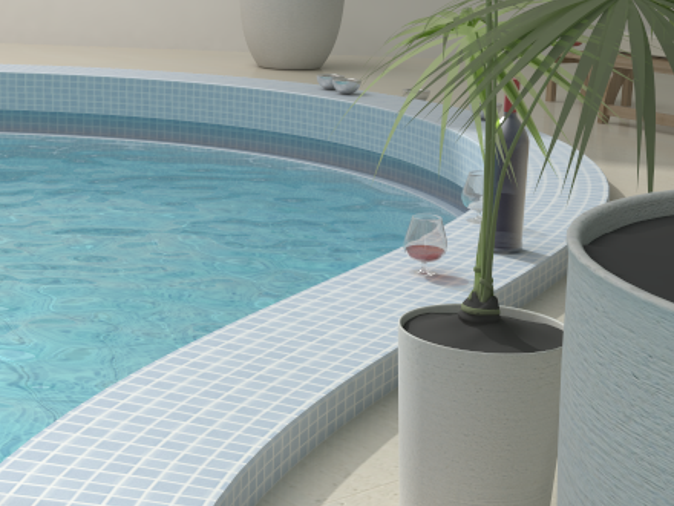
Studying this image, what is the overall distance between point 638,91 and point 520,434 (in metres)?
0.59

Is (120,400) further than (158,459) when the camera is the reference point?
Yes

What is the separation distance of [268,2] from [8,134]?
1865 millimetres

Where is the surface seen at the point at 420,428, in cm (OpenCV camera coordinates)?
(11, 24, 194)

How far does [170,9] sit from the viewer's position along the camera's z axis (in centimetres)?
926

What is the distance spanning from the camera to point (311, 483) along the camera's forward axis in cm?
222

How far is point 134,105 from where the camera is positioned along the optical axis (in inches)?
274

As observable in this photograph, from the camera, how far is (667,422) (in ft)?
3.08

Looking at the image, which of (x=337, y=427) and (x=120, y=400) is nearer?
(x=120, y=400)

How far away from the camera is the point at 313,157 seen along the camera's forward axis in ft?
21.8

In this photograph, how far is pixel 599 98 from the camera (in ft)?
4.90

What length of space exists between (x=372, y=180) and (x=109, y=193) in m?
1.25

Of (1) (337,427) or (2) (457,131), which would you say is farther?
(2) (457,131)

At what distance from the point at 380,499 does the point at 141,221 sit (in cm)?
315

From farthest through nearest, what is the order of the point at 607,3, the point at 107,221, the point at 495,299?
the point at 107,221 > the point at 495,299 > the point at 607,3

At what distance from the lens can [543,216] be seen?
3.95 metres

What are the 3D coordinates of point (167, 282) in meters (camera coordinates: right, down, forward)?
(-0.54, 0.10, 4.34)

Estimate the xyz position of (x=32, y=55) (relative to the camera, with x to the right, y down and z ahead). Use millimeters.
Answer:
(-1956, -1268, 8572)

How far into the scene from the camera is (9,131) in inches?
282

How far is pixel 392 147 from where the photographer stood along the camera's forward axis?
606 centimetres

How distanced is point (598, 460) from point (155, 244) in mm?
3903

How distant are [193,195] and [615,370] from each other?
480cm

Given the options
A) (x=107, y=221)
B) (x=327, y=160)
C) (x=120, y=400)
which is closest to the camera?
(x=120, y=400)
